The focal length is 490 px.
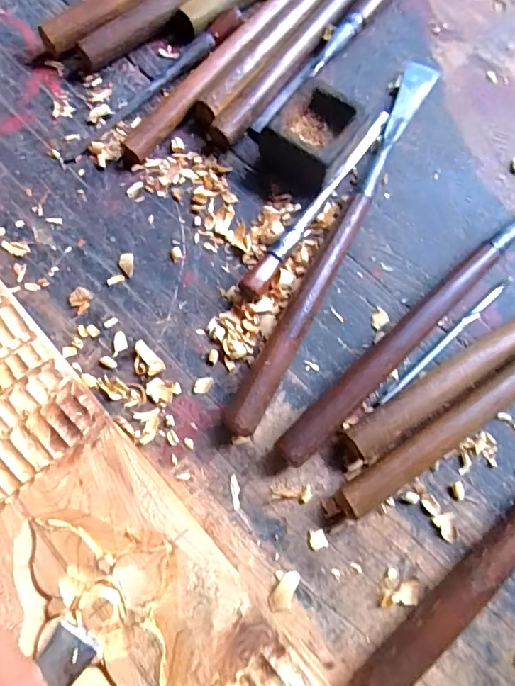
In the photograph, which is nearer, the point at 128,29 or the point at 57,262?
the point at 57,262

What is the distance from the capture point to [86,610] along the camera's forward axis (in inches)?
8.02

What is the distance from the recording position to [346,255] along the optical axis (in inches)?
11.13

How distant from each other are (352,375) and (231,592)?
0.377 ft

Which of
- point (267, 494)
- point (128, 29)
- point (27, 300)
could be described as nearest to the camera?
point (267, 494)

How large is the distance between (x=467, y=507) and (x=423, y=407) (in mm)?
57

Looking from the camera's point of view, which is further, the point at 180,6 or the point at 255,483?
the point at 180,6

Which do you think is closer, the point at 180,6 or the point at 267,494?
the point at 267,494

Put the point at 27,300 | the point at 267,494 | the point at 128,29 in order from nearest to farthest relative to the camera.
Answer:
the point at 267,494
the point at 27,300
the point at 128,29

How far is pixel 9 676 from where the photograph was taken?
178 mm

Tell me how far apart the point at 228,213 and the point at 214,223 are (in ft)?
0.035

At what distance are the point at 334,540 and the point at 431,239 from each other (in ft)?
0.586

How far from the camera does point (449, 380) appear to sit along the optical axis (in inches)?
9.81

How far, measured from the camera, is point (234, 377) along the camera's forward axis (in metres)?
0.264

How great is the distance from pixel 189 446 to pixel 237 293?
88 millimetres

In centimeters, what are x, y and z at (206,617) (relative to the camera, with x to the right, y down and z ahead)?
(-2.2, 11.5, 20.5)

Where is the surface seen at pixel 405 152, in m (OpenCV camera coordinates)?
(0.091, -0.117, 0.301)

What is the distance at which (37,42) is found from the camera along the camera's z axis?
32.2 cm

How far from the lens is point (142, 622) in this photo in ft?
0.668

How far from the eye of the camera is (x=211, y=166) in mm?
299

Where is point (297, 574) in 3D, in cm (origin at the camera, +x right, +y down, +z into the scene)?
(1.9, 11.2, 23.5)

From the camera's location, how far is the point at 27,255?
0.278 meters

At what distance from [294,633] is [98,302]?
19.6 cm
